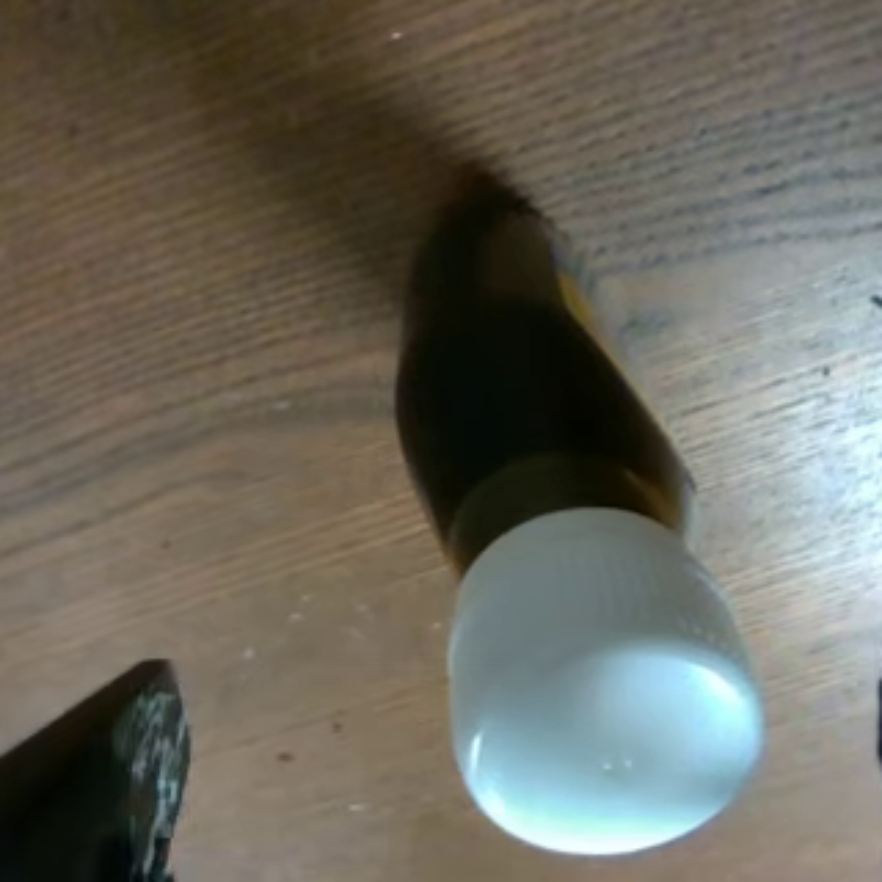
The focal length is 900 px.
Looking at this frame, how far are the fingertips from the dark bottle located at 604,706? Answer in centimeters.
Around 1.9 centimetres to the dark bottle located at 604,706.

